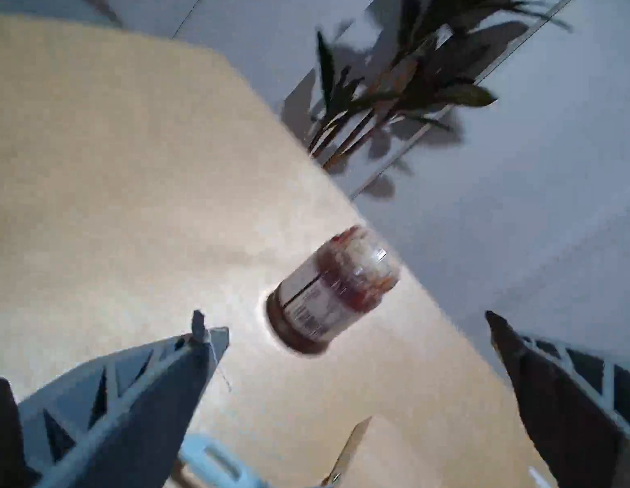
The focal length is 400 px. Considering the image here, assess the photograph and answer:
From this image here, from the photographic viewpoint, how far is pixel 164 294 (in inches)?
9.98

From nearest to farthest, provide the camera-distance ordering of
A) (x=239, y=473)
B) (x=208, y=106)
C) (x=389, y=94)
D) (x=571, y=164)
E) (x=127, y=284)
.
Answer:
(x=239, y=473), (x=127, y=284), (x=208, y=106), (x=389, y=94), (x=571, y=164)

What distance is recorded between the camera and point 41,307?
0.198 metres

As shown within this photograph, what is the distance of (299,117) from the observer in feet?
5.556

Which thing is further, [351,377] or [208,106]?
[208,106]

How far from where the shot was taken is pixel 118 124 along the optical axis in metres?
0.319

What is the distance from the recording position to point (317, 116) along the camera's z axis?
164.4 cm

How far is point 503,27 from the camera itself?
125.7 cm

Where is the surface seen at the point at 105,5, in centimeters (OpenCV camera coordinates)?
(-116.1, -127.6, 200.3)

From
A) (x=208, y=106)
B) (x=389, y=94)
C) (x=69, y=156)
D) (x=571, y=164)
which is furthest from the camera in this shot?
(x=571, y=164)

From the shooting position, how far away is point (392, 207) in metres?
1.830

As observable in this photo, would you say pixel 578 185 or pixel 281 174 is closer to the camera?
pixel 281 174

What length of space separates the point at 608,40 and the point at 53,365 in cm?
186.3

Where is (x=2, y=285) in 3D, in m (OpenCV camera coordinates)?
(-0.156, 0.022, 0.189)

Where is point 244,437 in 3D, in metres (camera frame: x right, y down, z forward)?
(-0.042, 0.110, 0.227)

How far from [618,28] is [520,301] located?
1.161 m

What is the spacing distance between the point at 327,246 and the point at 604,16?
171.9 centimetres

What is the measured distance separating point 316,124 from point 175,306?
1500mm

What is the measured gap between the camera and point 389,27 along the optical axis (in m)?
1.433

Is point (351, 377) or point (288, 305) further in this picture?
point (351, 377)

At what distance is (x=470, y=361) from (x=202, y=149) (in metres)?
0.387

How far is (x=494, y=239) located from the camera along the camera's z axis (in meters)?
1.665

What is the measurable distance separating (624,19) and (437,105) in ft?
2.716
